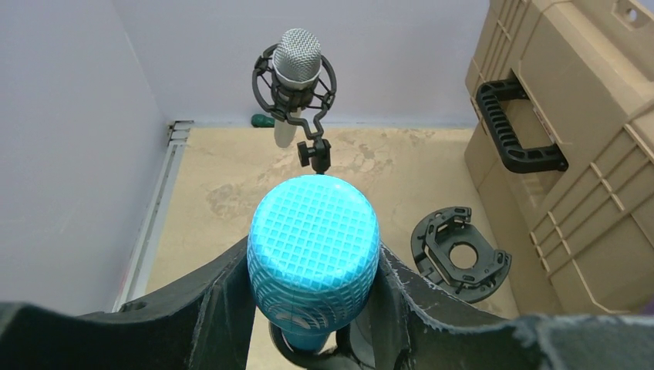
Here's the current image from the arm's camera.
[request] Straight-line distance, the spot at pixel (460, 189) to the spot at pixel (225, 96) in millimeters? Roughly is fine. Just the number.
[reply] 547
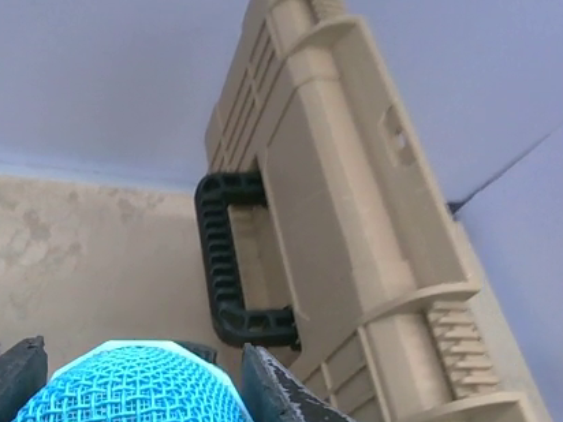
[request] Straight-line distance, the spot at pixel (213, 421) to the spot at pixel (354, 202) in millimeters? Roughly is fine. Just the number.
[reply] 253
